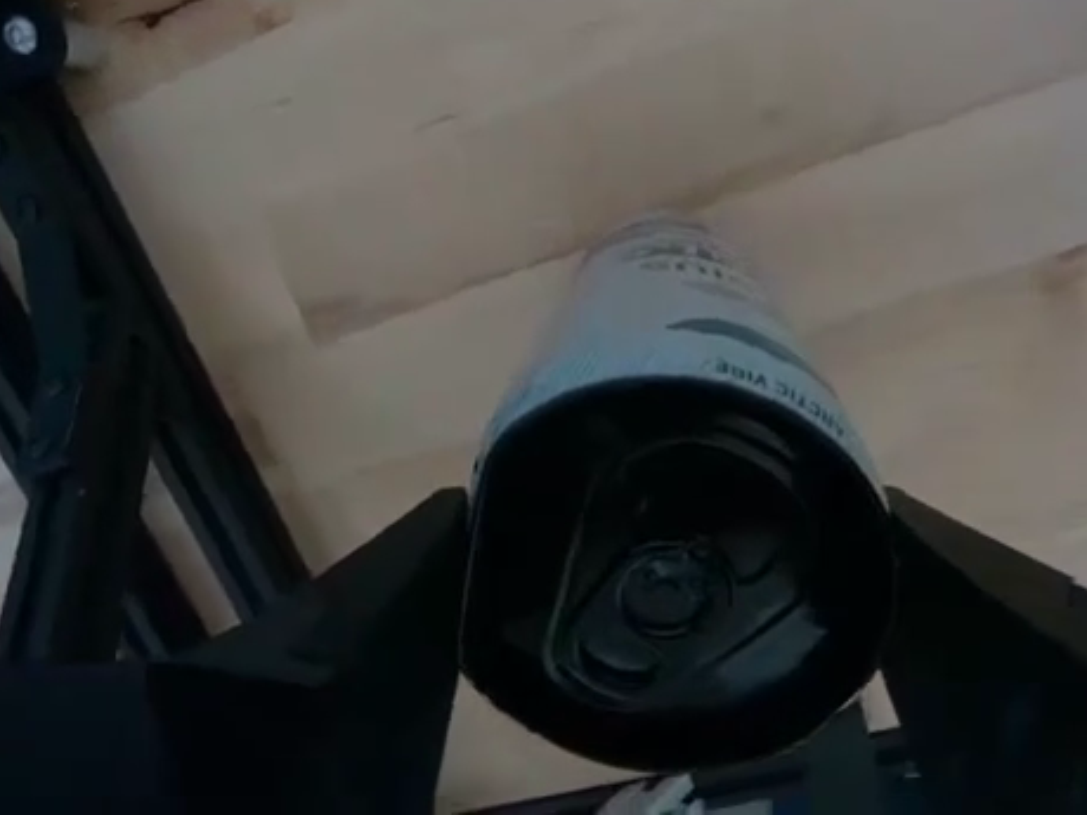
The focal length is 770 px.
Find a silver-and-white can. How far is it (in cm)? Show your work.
Pixel: (674, 497)
Opposite edges: (472, 483), (887, 507)
Apparent size = sqrt((887 - 472)^2 + (507 - 483)^2) = 416 px
True size ≈ 4.9 cm
Depth = focal length * true size / apparent size = 770 * 4.9 / 416 = 9.1 cm
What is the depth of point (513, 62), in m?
0.220
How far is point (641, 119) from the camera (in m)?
0.221
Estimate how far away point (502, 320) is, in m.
0.244
